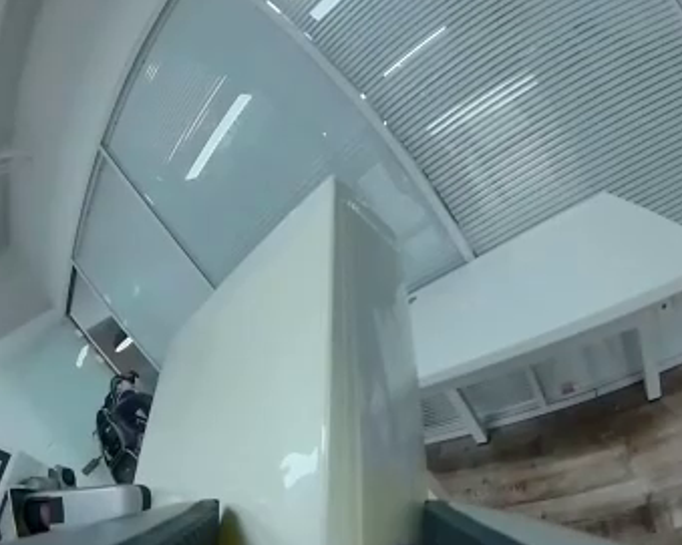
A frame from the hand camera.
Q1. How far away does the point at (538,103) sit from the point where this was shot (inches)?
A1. Around 30.9in.

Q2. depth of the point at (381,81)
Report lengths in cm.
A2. 91.2cm from the camera.

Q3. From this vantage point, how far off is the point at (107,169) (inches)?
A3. 54.5in from the camera.

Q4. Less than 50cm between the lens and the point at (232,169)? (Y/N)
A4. N

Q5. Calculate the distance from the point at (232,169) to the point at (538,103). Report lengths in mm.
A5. Just about 1051mm.

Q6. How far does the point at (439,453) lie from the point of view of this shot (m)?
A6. About 1.253m from the camera.

